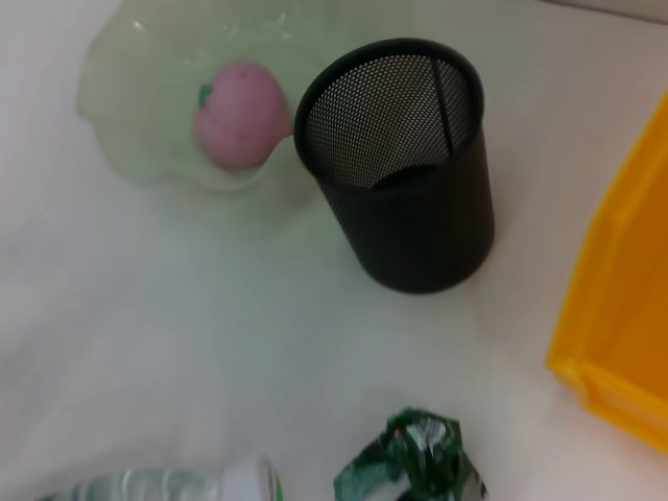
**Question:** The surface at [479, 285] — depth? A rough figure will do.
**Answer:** 33 centimetres

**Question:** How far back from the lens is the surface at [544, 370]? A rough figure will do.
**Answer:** 30 centimetres

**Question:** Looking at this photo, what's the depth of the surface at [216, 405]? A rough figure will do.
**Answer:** 34 centimetres

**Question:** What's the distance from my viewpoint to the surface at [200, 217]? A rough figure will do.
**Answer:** 41 centimetres

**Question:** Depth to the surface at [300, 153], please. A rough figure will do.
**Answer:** 27 centimetres

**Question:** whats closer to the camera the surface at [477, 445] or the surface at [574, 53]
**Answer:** The surface at [477, 445]

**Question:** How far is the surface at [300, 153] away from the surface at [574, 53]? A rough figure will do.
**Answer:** 21 centimetres

